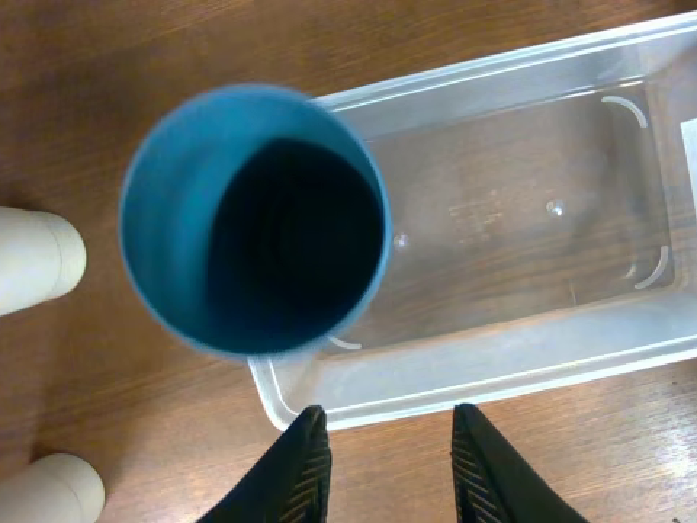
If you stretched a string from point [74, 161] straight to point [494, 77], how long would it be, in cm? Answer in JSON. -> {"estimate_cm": 32.2}
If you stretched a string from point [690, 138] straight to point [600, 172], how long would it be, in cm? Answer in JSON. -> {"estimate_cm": 6.1}
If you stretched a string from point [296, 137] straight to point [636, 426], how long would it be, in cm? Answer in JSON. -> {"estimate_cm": 34.3}
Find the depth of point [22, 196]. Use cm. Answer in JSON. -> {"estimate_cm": 39.6}
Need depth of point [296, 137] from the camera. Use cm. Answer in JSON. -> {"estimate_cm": 20.7}
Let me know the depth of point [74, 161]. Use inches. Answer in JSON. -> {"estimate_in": 15.3}
